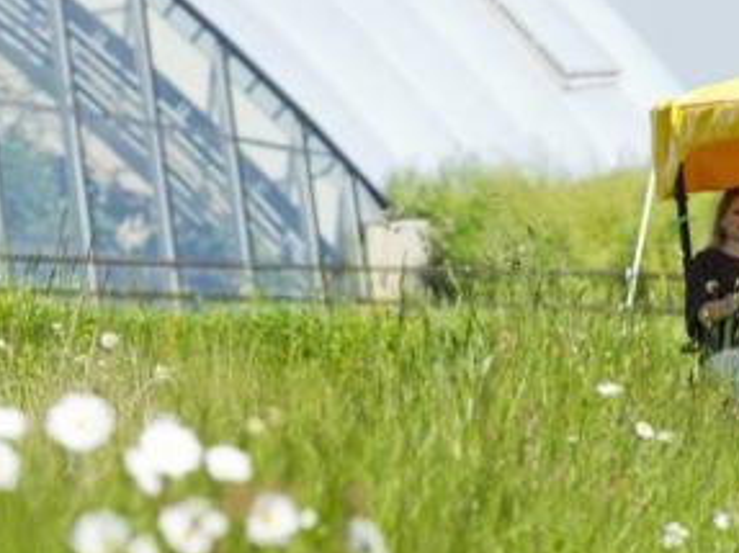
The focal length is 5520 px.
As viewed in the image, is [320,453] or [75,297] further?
[75,297]

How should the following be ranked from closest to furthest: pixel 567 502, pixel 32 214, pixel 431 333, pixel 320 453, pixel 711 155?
pixel 320 453 < pixel 567 502 < pixel 431 333 < pixel 711 155 < pixel 32 214

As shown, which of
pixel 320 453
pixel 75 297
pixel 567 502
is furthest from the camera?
pixel 75 297

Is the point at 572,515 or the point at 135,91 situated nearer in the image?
the point at 572,515

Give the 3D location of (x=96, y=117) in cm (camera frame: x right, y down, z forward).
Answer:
(-266, -156, 5373)

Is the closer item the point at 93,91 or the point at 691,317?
the point at 691,317

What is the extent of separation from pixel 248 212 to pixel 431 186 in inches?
230

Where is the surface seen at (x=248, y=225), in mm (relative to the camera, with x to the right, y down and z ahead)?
(-1220, -519, 55621)

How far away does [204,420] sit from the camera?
1337 centimetres

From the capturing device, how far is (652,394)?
21063 millimetres

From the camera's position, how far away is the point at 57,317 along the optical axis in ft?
85.1

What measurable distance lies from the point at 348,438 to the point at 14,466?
3.52 metres

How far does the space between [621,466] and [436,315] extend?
4455mm

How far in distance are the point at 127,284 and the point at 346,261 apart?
565cm

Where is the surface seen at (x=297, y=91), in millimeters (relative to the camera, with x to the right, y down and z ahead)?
(-767, -1971, 58636)

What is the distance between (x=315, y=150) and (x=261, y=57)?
4.23 feet

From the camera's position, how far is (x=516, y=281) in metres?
22.3

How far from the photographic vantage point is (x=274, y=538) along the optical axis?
33.0ft

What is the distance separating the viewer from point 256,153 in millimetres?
56911

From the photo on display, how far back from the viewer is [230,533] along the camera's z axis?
11249 mm

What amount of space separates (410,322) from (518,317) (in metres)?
0.42

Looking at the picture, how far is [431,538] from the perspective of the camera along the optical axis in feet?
43.1

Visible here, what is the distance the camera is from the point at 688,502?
60.1 feet
